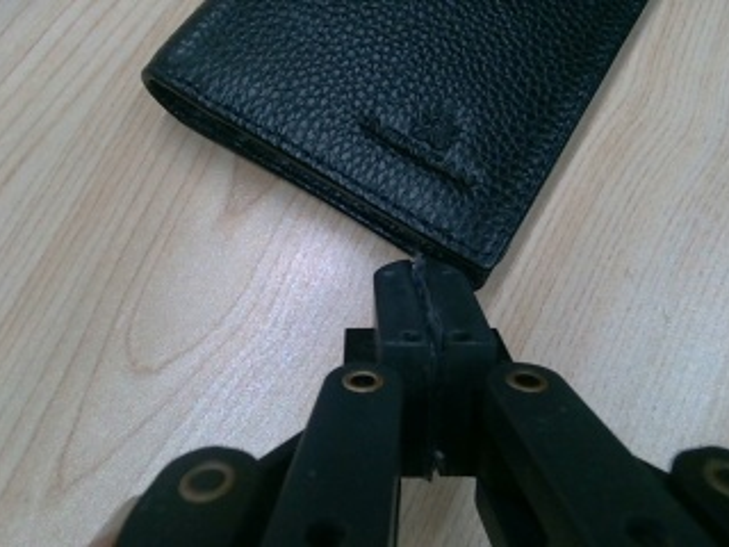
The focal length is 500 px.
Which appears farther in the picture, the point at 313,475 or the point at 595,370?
the point at 595,370

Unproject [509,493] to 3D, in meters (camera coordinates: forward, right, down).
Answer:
(0.070, 0.021, 0.031)

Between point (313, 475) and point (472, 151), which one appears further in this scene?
point (472, 151)

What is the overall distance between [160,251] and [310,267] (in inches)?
1.44

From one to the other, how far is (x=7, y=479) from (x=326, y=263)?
0.08 meters

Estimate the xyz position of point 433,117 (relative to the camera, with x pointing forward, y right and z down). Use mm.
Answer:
(112, 16, -35)

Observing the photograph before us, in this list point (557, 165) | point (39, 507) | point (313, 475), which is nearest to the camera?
point (313, 475)

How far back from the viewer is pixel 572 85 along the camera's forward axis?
118 mm

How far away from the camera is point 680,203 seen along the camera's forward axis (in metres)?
0.12

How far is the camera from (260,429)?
108 mm

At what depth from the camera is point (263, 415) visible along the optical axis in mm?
109

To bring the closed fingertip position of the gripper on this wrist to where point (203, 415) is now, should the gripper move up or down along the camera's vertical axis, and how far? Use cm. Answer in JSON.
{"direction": "down", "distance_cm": 2.4}

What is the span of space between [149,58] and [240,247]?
61 mm

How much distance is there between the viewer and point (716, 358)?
0.369 feet

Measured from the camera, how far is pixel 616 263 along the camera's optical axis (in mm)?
119

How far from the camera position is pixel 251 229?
12.1 centimetres

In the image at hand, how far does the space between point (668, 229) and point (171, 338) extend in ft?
0.40

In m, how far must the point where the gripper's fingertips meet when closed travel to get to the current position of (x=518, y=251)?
0.03

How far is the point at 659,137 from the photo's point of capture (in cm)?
12.8

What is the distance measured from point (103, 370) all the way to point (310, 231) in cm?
5.7

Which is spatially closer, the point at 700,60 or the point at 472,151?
the point at 472,151

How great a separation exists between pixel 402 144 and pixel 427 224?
0.02m

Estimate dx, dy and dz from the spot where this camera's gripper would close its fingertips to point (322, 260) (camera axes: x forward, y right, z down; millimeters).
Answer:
(5, -20, -11)

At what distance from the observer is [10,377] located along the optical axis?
111 millimetres

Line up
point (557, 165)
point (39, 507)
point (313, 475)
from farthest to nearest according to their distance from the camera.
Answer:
point (557, 165) → point (39, 507) → point (313, 475)

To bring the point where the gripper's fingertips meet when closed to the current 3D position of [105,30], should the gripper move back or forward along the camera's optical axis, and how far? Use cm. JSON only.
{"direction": "forward", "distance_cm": 2.3}

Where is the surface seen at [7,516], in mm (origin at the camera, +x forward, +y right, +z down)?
(103, -75, 51)
